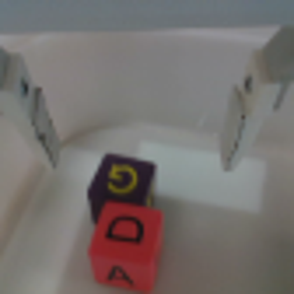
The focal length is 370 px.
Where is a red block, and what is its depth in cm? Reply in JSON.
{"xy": [127, 246], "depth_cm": 19.4}
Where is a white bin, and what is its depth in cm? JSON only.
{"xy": [54, 229], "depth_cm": 24.2}
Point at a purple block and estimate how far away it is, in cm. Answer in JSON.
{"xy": [120, 180], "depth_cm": 22.3}
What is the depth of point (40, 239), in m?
0.237
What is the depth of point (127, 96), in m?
0.287
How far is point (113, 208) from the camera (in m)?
0.209
